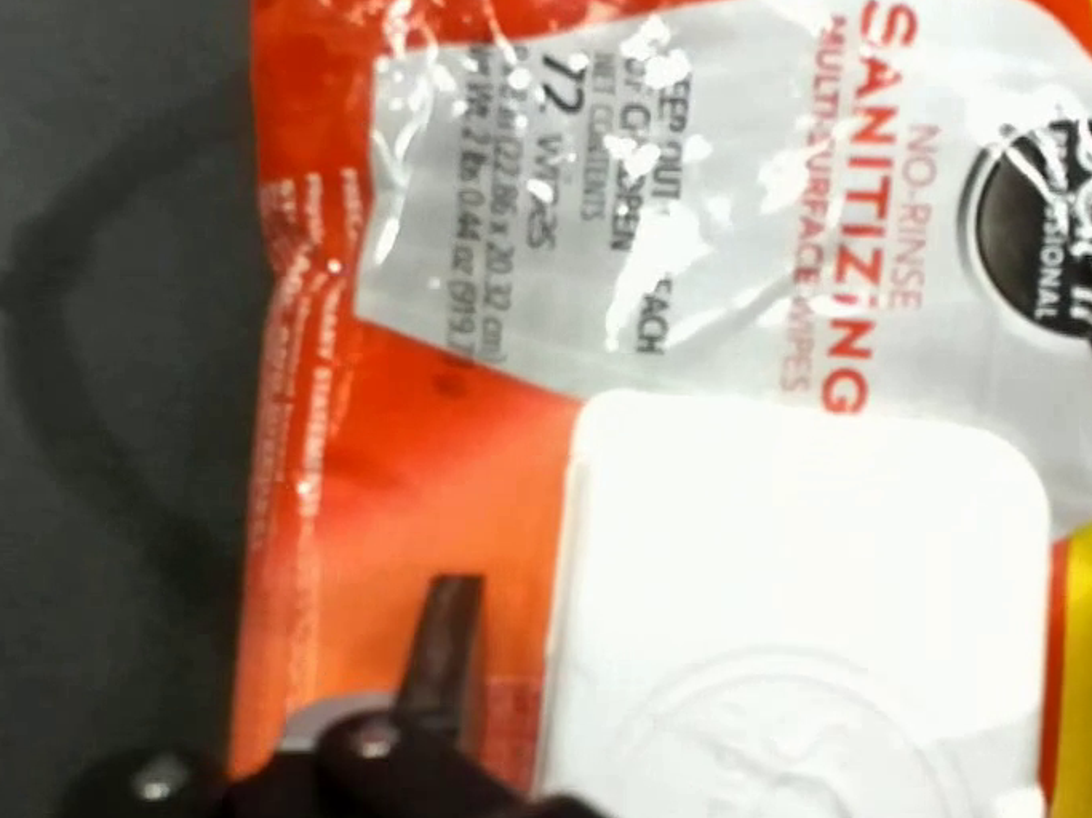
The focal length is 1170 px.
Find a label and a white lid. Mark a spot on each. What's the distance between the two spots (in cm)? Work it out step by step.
Label: pixel (774, 192), depth ≈ 15.6 cm
White lid: pixel (803, 603), depth ≈ 15.3 cm
Gap in the image plane ≈ 5.5 cm
Depth gap = 15.6 - 15.3 = 0.3 cm
Straight-line distance = √(gap in the image plane² + depth gap²) = √(5.5² + 0.3²) = 5.5 cm
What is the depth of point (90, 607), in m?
0.184
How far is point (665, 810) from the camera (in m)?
0.151
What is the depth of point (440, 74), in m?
0.155
